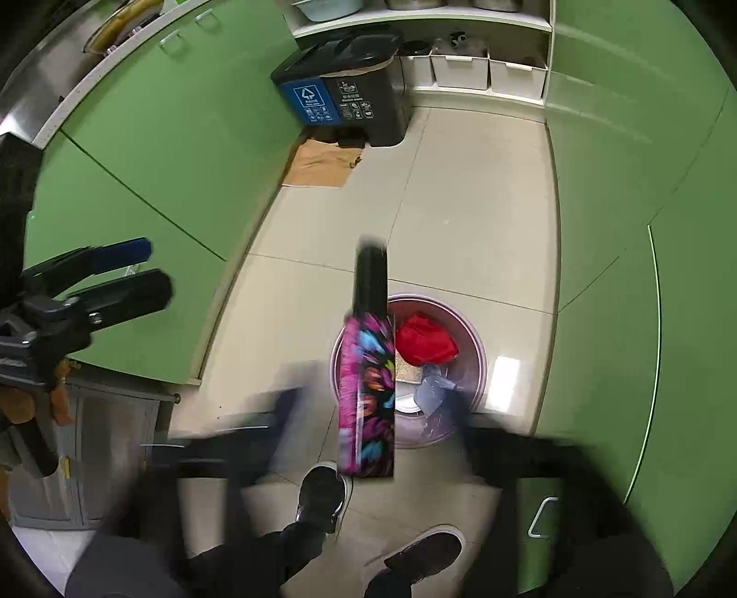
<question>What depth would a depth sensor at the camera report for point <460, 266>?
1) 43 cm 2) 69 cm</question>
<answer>2</answer>
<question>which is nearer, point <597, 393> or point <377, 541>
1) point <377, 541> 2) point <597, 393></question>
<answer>2</answer>
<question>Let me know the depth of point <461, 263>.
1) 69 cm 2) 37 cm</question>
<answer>1</answer>
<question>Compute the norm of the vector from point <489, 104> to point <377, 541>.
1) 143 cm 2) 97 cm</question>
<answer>1</answer>
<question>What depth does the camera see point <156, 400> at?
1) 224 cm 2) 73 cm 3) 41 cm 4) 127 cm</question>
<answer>2</answer>
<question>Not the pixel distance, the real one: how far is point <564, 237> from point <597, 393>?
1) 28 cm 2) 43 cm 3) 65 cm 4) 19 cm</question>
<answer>2</answer>
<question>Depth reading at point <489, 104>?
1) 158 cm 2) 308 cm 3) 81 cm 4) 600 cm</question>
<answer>3</answer>
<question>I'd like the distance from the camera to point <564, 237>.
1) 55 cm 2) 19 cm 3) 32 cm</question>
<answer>1</answer>
